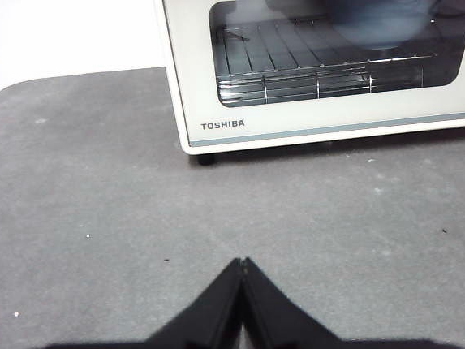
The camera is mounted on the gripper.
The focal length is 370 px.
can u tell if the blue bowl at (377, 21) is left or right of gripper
Right
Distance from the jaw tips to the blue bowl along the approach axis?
Approx. 228 mm
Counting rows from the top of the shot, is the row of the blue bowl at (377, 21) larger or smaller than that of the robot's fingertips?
Smaller
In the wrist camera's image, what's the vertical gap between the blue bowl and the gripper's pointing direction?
Up 100 mm
